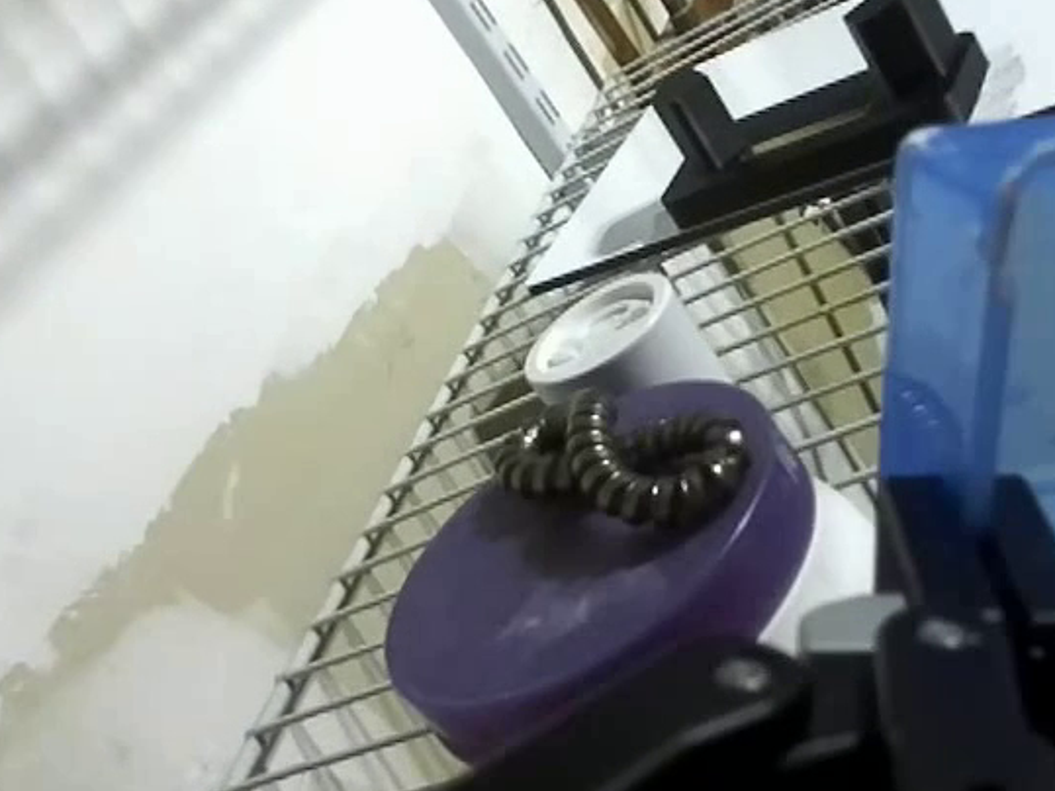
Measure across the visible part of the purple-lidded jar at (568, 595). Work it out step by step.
Real size ≈ 8.5 cm
Edge pixels: (406, 702), (791, 450)
Size in pixels = √((791 - 406)² + (702 - 450)²) = 460 px
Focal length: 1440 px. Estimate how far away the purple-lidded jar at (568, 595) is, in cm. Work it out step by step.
Depth = focal length · real size / size in pixels = 1440 · 8.5 / 460 = 26.6 cm
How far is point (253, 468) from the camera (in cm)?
56.1
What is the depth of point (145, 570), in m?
0.502
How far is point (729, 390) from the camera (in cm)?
29.1
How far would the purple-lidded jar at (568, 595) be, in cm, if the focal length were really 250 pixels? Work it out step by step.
Depth = focal length · real size / size in pixels = 250 · 8.5 / 460 = 4.6 cm
